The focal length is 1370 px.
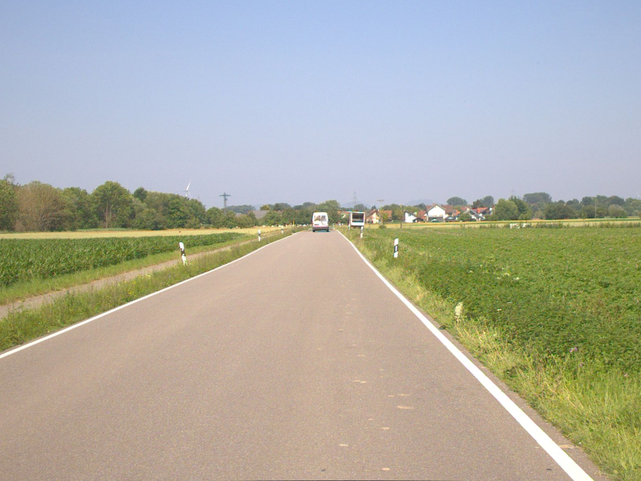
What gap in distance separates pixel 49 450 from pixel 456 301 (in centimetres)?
1498

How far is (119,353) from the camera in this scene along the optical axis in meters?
16.8

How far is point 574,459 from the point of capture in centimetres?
882

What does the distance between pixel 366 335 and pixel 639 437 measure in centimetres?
944

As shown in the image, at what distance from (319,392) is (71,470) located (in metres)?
3.97

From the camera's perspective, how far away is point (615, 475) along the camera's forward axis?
8265 mm

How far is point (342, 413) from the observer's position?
1095cm

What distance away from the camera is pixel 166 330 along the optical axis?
20265mm

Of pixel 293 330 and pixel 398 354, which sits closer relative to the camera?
pixel 398 354

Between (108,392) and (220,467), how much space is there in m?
4.52

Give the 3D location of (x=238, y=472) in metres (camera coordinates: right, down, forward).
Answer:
(-0.50, 1.40, 8.37)

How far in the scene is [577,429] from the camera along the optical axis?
982 cm

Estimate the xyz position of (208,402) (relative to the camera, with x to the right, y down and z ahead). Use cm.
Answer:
(-95, 136, 1166)

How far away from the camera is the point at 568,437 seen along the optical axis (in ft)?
31.9

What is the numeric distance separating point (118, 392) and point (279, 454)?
13.3ft

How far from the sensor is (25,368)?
1557 cm

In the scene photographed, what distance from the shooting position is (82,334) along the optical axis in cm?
2016

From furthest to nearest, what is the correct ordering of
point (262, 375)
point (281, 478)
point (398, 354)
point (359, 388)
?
point (398, 354)
point (262, 375)
point (359, 388)
point (281, 478)

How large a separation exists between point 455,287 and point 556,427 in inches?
598

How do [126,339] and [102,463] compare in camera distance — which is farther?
[126,339]

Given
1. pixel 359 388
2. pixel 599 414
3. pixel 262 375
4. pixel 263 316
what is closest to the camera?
pixel 599 414

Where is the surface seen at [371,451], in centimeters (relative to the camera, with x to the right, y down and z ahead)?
(34, 140, 920)

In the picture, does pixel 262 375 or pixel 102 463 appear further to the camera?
pixel 262 375
